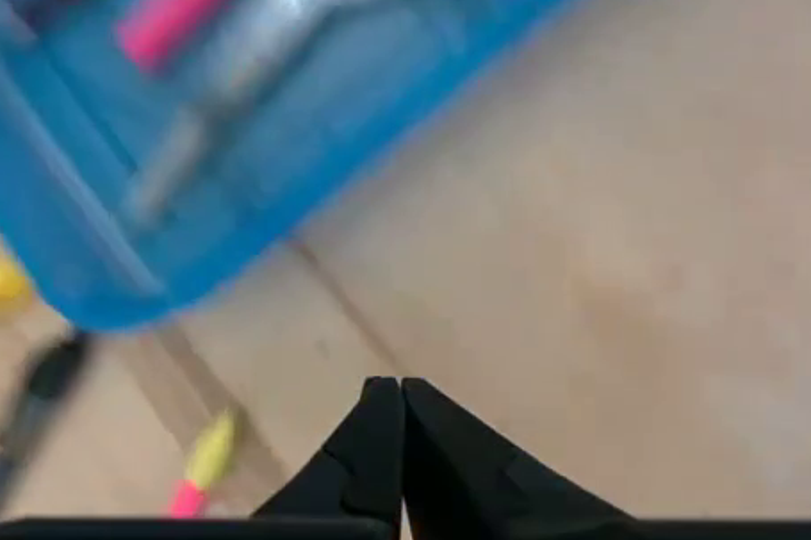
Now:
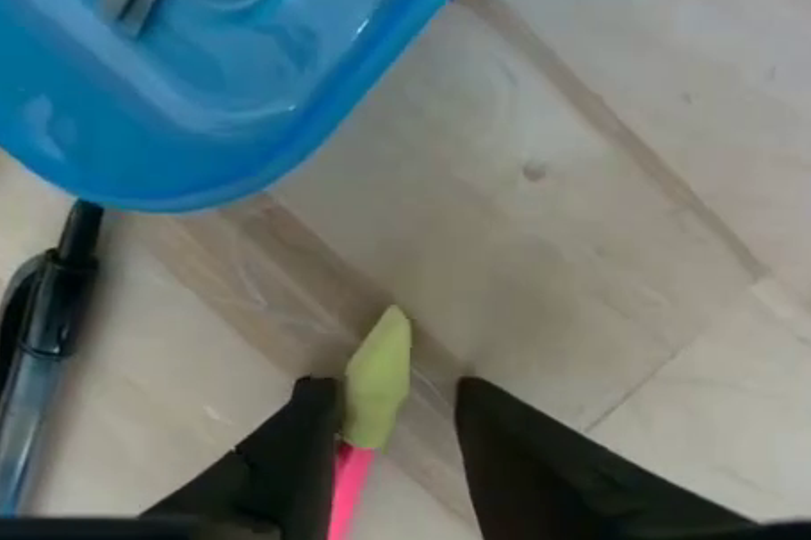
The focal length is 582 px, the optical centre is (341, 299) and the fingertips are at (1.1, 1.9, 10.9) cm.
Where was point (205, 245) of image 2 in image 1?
[146, 354]
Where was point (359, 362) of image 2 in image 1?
[203, 437]
